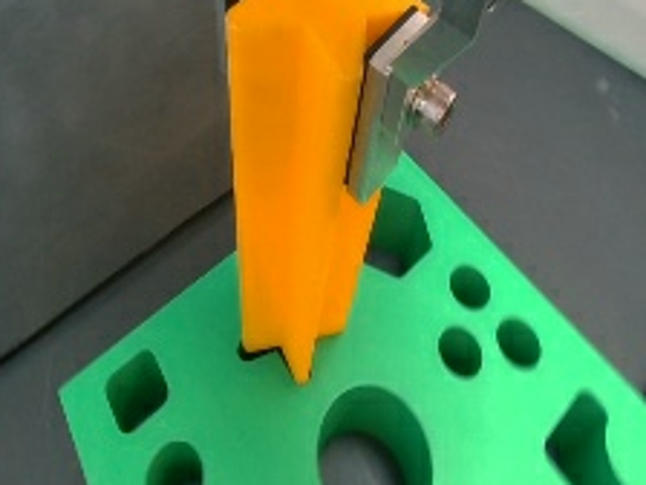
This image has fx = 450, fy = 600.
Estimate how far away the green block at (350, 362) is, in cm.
22.9
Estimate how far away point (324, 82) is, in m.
0.113
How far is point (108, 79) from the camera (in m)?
0.299
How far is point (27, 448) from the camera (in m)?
0.258
